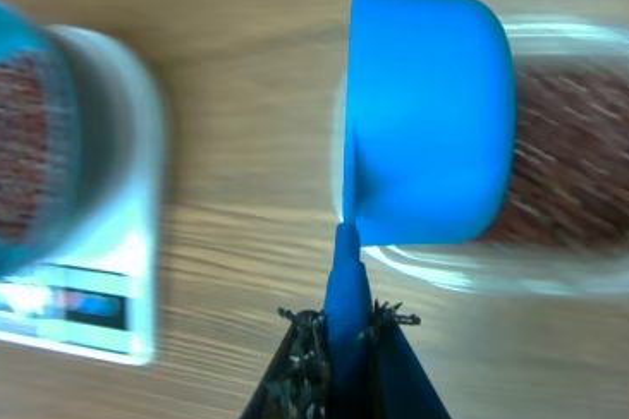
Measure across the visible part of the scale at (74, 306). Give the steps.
Real size ≈ 21.8 cm
Edges: (52, 348), (113, 38)
Apparent size = √((113 - 52)² + (348 - 38)²) = 316 px
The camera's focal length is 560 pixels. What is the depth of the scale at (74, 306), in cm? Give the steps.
Depth = focal length × real size / apparent size = 560 × 21.8 / 316 = 38.6 cm
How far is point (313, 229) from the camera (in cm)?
34.6
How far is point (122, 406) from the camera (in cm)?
38.0
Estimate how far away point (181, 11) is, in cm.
38.2
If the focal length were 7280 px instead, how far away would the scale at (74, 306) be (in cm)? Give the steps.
Depth = focal length × real size / apparent size = 7280 × 21.8 / 316 = 502.2 cm
